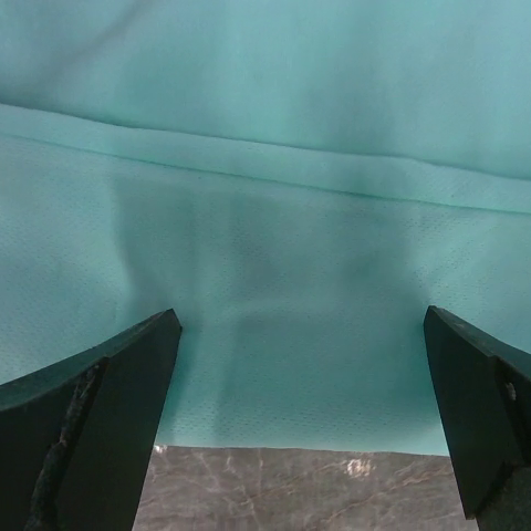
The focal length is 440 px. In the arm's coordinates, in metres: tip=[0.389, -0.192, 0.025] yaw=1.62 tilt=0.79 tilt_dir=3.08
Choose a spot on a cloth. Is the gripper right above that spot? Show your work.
Cloth: at (299, 277)
Spot straight below the gripper: (300, 321)
Offset right in the image ≈ 0.001 m
Offset up in the image ≈ 0.015 m
Image right, in the arm's axes = (cos(yaw), sin(yaw)) = (cos(1.62), sin(1.62)) = (-0.049, 0.999)
Image up, in the arm's axes = (-sin(yaw), cos(yaw)) = (-0.999, -0.049)
Move = offset right · image right + offset up · image up = 0.001 · (-0.049, 0.999) + 0.015 · (-0.999, -0.049) = (-0.015, 0.000) m
Target = tip + move = (0.389, -0.192) + (-0.015, 0.000) = (0.374, -0.192) m
Distance to move = √((-0.015)² + 0.000²) = 0.015 m
Lined up (within 0.02 m)? 0.015 < 0.02, so yes
